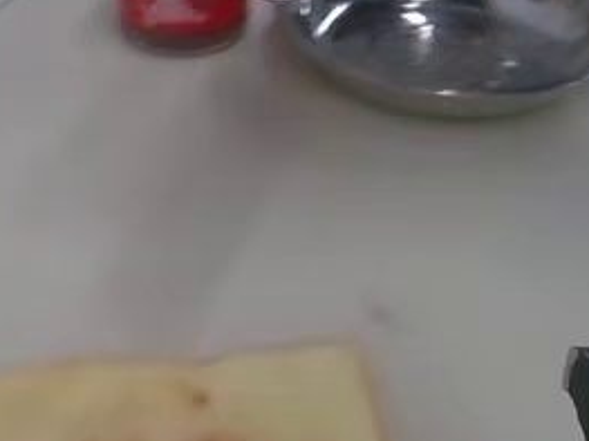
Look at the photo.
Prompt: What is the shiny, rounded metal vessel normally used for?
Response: Such a vessel is normally used for holding, mixing or serving food.

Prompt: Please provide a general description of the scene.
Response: The image is a blurry view looking down at several items with open space between them. A shiny metal vessel and a red object are partly visible at the top, while a flat, pale yellow item lies at the lower left. A small part of something dark is visible at the right edge.

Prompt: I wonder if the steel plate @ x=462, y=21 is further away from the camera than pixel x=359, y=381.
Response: Yes.

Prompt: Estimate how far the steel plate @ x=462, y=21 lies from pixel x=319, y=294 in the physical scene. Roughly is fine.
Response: Roughly 7 inches in a straight line.

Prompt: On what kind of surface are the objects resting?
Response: The objects are resting on a plain, pale surface that appears white or light grey.

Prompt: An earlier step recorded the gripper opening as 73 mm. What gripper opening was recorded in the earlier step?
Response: 73 mm

